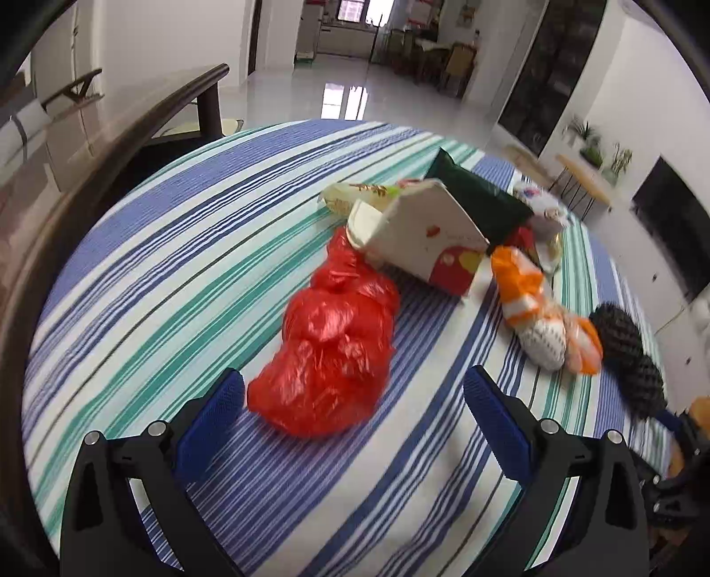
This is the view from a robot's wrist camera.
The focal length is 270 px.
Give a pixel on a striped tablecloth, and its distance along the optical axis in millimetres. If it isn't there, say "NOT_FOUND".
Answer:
[133, 266], 135 mm
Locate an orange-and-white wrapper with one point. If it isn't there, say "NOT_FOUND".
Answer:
[537, 310]
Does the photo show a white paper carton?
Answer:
Yes.
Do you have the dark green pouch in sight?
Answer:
Yes.
